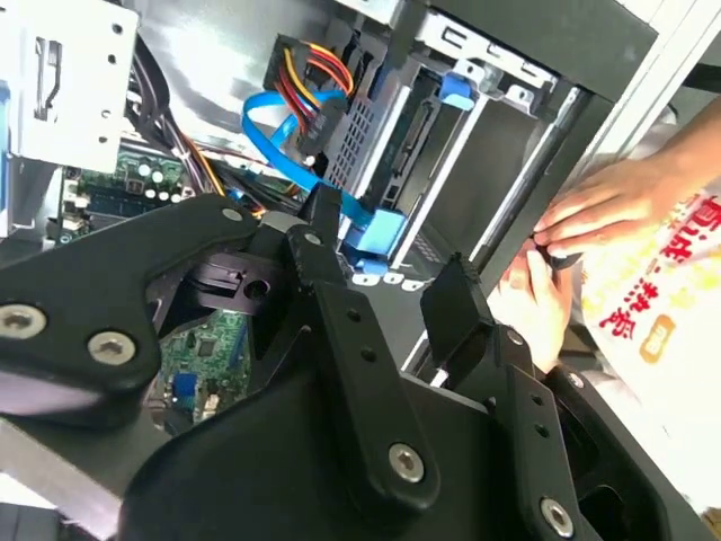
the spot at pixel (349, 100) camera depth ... 26.8 centimeters
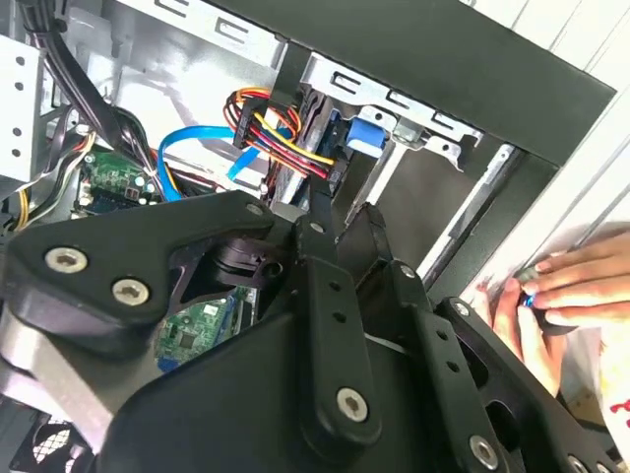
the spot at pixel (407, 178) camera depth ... 30.8 centimeters
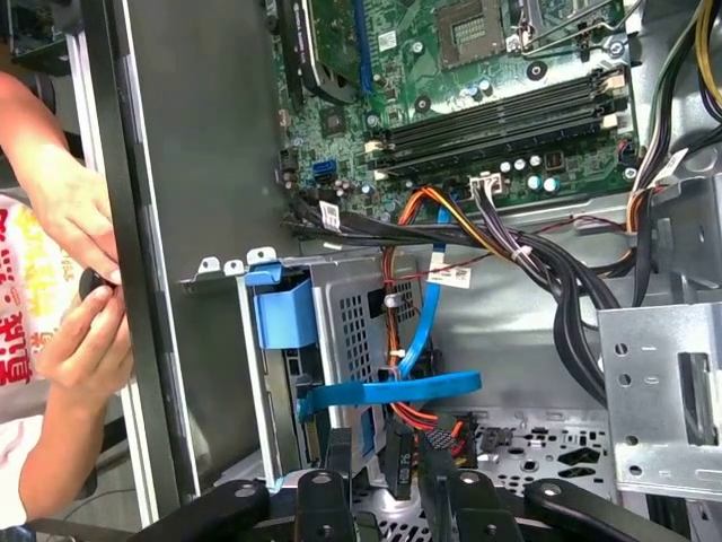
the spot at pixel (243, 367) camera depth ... 29.5 centimeters
